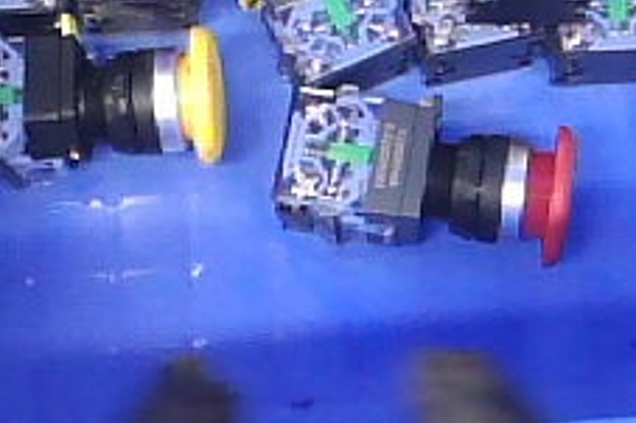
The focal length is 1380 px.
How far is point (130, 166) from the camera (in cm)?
38.3
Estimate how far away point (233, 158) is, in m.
0.384
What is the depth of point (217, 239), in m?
0.379
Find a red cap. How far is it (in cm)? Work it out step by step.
Pixel: (553, 166)
Endpoints: (541, 261), (555, 139)
Apparent size = √((555 − 541)² + (261 − 139)²) = 123 px
True size ≈ 3.2 cm
Depth = focal length × true size ÷ apparent size = 1380 × 3.2 ÷ 123 = 35.9 cm
